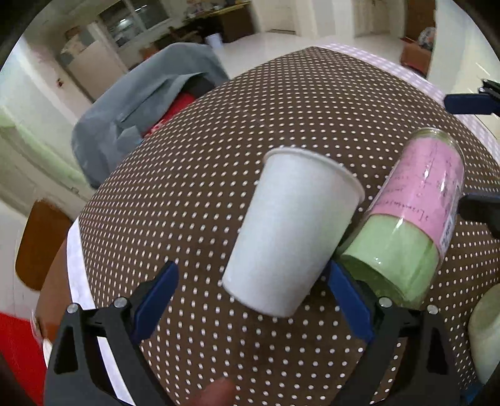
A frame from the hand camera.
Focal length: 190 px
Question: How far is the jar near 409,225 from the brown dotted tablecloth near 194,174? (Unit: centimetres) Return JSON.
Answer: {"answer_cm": 20.1}

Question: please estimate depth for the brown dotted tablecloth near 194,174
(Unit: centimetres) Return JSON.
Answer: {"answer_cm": 20.4}

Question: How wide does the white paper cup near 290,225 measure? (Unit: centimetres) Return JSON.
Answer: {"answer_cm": 5.7}

